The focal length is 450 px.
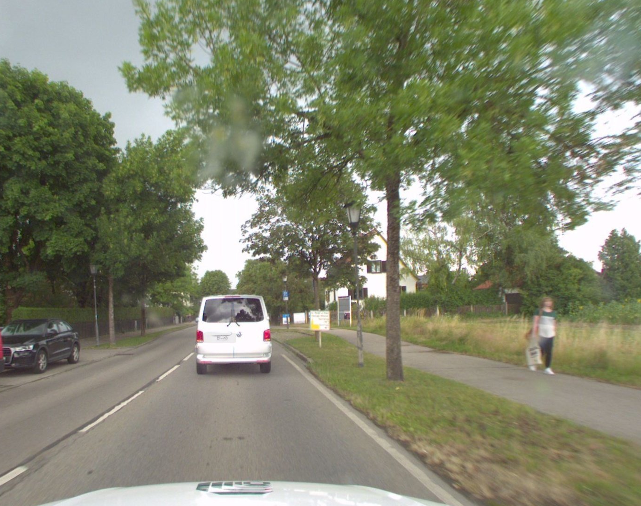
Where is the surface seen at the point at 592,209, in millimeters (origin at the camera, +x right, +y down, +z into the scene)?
(4700, -694, 9507)

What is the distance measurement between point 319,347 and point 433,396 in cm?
950

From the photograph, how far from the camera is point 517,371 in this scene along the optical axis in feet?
37.7

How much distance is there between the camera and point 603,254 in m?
44.6

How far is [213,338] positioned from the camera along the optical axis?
32.7ft

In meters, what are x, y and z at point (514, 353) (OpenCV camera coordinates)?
(5.28, 2.88, 14.01)

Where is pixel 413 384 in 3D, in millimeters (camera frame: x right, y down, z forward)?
(1640, 2423, 8690)

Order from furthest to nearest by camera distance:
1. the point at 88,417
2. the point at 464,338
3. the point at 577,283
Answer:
the point at 577,283 > the point at 464,338 > the point at 88,417

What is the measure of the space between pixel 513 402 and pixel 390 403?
1856 mm

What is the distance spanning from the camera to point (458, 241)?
40711 mm

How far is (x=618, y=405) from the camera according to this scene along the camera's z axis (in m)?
7.71

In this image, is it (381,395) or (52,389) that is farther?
(52,389)

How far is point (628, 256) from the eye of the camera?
43.9 metres

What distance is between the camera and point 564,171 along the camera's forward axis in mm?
7774

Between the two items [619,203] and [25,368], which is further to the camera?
[25,368]

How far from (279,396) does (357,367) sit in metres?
3.78

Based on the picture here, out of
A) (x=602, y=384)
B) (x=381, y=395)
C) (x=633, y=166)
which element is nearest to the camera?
(x=381, y=395)

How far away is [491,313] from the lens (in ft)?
143

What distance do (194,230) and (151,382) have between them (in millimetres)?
13854

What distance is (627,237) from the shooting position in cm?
4506

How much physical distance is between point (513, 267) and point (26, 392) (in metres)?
42.6

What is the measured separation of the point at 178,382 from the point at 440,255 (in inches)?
1392

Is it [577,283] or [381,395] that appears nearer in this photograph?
[381,395]
